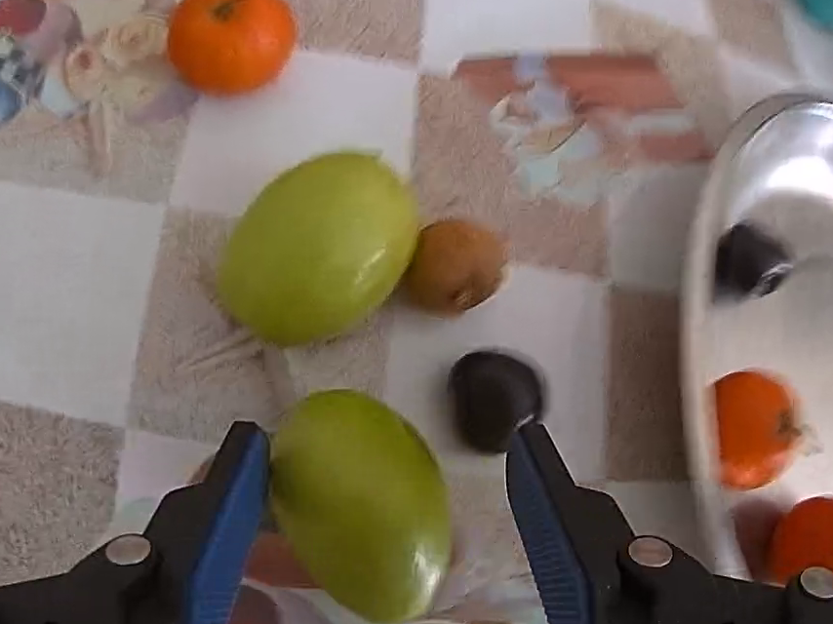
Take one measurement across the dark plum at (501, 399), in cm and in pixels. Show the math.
Actual size ≈ 2.4 cm
Endpoints: (450, 409), (546, 391)
Size in the image = √((546 - 450)² + (409 - 391)²) = 98 px
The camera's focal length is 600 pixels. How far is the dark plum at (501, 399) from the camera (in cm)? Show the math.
Depth = focal length × actual size / size in the image = 600 × 2.4 / 98 = 14.7 cm
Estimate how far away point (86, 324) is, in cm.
14.3
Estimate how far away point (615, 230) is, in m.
0.18
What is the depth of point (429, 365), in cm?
15.8
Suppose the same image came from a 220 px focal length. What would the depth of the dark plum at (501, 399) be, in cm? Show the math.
Depth = focal length × actual size / size in the image = 220 × 2.4 / 98 = 5.4 cm
